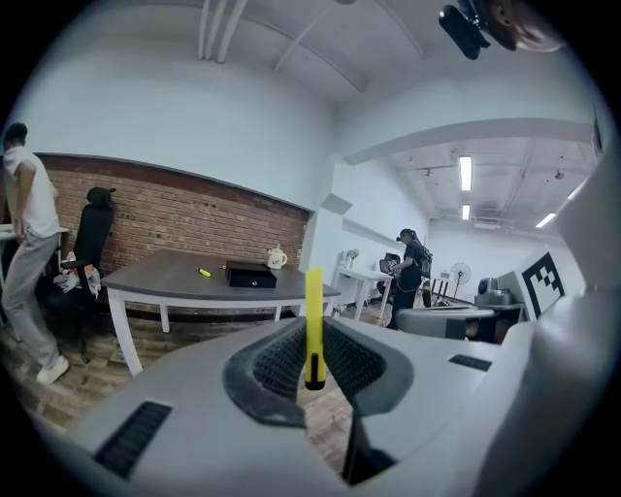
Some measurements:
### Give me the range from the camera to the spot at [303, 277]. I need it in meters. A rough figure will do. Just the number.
1.1

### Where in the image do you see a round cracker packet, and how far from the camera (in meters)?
Not in the image.

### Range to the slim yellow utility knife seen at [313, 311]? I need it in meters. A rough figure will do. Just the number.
0.1

